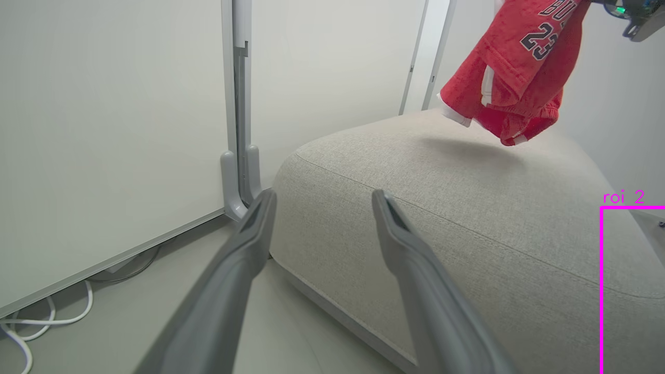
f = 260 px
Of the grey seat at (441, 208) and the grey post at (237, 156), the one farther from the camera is the grey post.
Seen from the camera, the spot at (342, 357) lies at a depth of 0.462 m.
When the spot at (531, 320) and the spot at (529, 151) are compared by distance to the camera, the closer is the spot at (531, 320).
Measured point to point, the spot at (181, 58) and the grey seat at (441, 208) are 0.539 m apart.
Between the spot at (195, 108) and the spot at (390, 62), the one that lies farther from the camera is the spot at (390, 62).
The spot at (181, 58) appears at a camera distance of 0.484 m.
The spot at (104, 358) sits 0.407 m from the camera.
